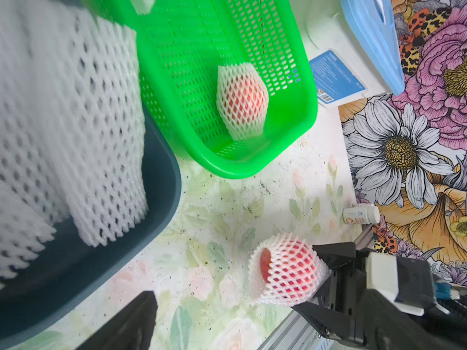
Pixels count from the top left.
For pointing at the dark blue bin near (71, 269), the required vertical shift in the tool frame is down.
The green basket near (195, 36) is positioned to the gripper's left.
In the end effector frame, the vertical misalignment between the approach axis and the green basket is 12.7 cm up.
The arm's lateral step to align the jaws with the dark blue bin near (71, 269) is 15.7 cm to the left.
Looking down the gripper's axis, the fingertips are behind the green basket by 30.1 cm.
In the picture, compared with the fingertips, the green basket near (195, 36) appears higher.
